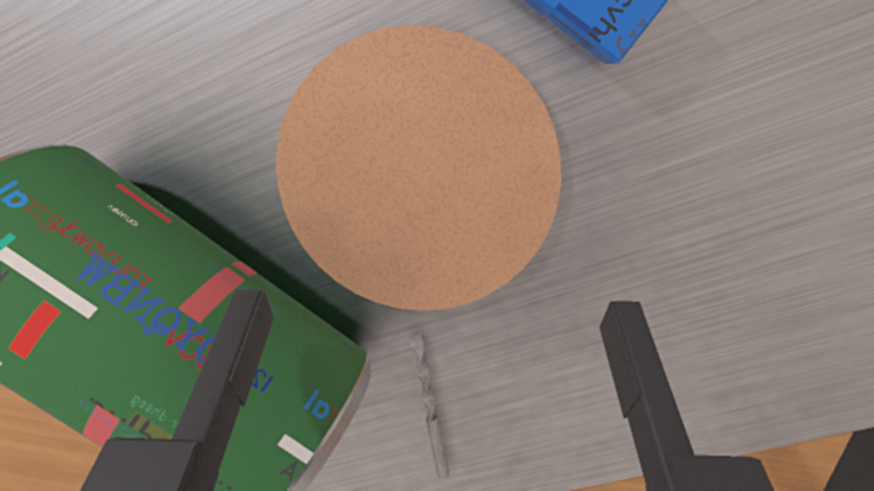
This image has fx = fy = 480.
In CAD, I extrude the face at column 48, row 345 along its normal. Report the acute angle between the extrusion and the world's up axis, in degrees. 16
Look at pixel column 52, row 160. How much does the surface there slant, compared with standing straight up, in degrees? 4
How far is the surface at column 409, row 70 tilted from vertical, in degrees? 90
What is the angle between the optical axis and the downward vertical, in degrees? 21
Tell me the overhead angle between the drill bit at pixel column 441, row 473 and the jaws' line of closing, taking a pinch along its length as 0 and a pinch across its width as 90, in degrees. 79
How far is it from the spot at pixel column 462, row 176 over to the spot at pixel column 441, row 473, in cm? 12
